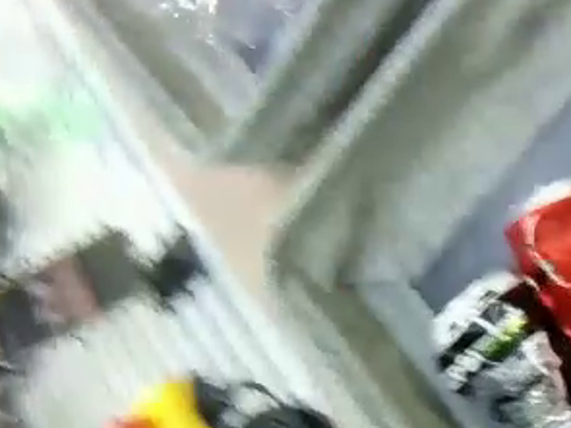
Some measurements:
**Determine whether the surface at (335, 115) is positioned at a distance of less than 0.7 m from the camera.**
yes

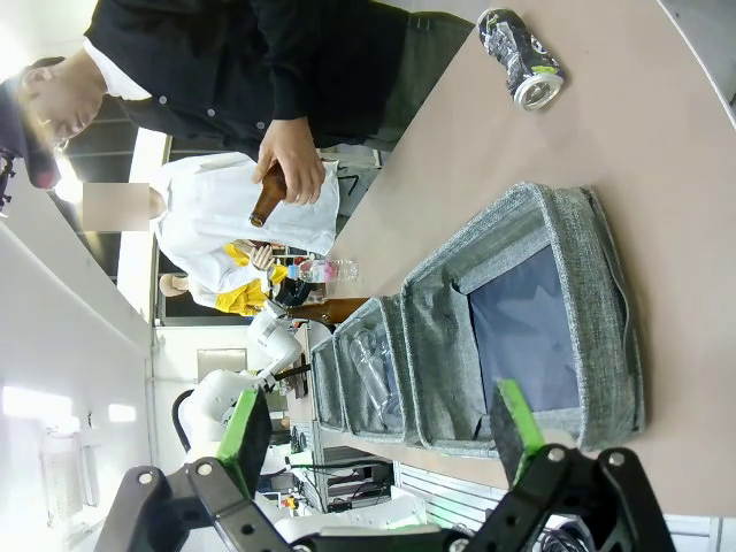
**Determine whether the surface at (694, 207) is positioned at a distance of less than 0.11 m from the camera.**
no

